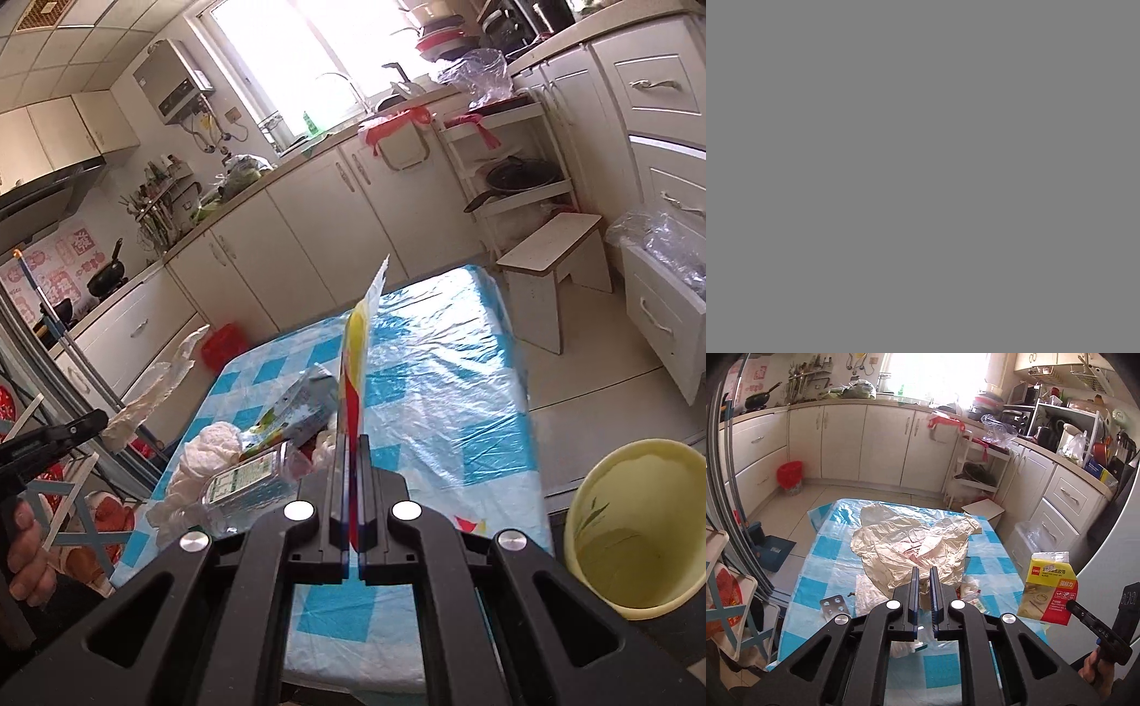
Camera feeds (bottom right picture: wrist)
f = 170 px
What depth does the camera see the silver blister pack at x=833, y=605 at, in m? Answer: 0.222 meters from the camera.
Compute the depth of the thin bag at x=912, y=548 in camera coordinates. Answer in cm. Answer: Maybe 17.1 centimeters.
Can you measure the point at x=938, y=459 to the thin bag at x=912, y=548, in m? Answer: Somewhere around 1.258 meters.
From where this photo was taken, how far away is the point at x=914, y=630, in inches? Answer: 2.6 inches from the camera.
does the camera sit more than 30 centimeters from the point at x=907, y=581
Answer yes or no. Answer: No
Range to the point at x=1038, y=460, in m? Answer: I'd say 0.783 meters.
